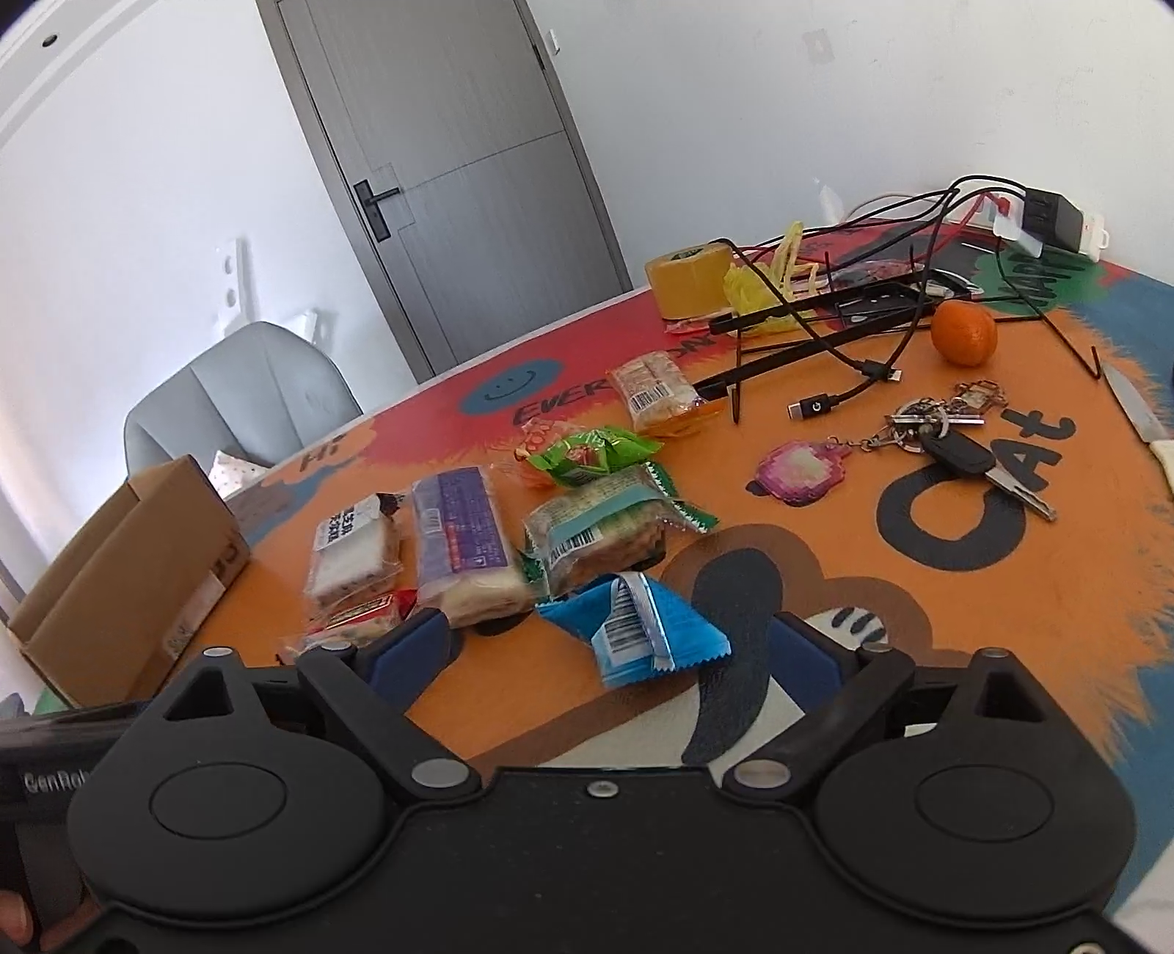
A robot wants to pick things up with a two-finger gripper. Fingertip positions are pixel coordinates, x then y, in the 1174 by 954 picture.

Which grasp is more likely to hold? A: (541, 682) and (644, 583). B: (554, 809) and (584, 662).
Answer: A

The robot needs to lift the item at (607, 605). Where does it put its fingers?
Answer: [[527, 652], [732, 602]]

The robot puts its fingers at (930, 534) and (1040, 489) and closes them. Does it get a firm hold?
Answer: No

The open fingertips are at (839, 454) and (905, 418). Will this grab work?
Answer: No

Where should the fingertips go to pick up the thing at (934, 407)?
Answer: [[915, 472], [989, 439]]

